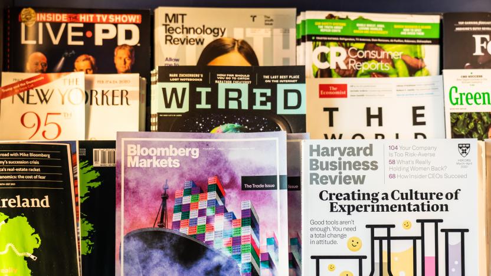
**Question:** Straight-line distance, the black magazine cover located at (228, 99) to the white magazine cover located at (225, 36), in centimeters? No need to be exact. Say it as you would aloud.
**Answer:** eleven centimetres

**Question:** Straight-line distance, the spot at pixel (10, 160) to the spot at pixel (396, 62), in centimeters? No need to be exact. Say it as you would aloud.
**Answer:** fifty-four centimetres

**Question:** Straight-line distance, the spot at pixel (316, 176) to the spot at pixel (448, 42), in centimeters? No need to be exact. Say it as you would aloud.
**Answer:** thirty centimetres

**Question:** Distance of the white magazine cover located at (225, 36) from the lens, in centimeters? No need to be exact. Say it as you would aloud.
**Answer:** one hundred centimetres

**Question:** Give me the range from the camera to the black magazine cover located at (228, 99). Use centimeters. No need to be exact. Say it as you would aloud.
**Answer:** ninety-five centimetres

